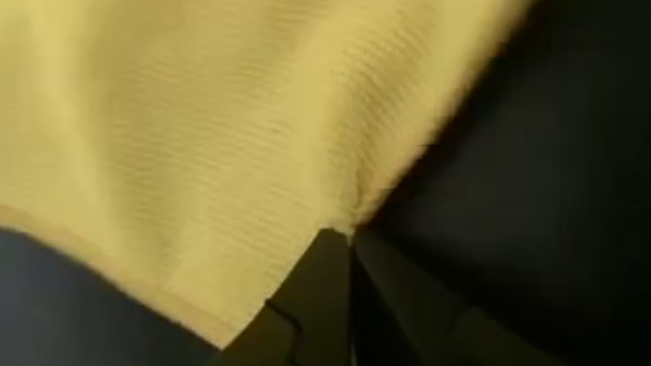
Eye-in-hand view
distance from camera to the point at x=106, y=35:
4.9 in
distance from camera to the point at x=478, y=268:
4.0 in
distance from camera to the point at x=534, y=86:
3.9 in
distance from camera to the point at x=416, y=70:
4.1 in
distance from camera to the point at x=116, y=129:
5.0 in
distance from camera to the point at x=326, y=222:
4.3 in
